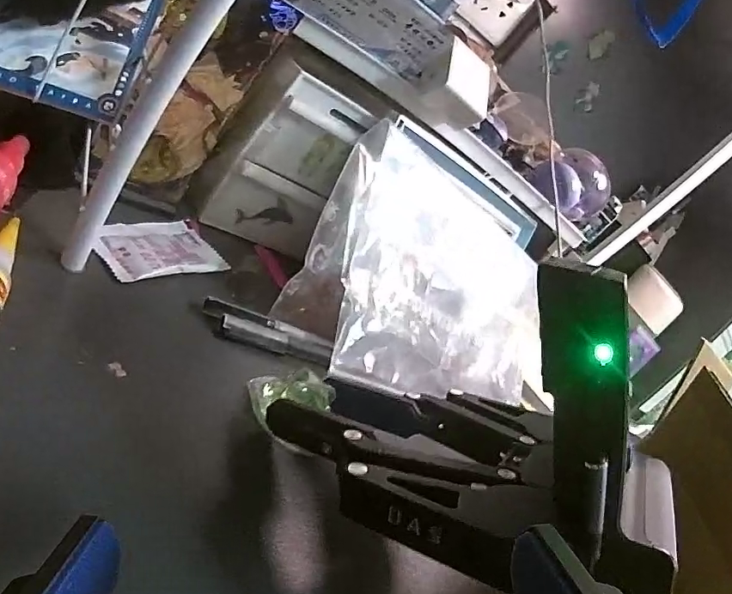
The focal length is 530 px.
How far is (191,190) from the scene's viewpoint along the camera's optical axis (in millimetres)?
334

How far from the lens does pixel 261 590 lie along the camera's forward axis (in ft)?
0.555

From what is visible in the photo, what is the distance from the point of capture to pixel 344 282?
29.7cm

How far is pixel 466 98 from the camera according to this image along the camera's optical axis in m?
0.330

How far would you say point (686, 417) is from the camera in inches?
10.13

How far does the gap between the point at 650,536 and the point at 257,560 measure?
14.4 centimetres

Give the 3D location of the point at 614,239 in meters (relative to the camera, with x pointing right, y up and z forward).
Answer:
(0.280, 0.073, 0.550)

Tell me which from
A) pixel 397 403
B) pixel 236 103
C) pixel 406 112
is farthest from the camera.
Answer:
pixel 406 112

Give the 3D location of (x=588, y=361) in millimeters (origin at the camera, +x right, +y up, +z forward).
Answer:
(67, -17, 149)

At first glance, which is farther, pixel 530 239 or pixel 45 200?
pixel 530 239

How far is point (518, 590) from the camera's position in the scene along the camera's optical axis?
0.103m

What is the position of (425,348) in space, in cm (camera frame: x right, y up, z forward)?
(3.8, -3.3, 33.7)

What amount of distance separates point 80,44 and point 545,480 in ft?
0.852

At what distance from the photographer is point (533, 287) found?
0.442 metres

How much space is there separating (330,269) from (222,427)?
0.387 feet

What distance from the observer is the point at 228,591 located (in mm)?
160

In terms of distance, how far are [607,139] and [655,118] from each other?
9.5cm

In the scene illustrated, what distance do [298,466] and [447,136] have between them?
0.256m

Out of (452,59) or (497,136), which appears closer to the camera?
(452,59)

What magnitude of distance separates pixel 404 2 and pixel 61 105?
0.215 meters

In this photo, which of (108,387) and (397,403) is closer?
(108,387)

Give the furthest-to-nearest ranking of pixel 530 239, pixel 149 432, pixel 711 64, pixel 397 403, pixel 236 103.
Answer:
pixel 711 64 > pixel 530 239 > pixel 236 103 > pixel 397 403 > pixel 149 432

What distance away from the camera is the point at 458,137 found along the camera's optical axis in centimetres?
37.3
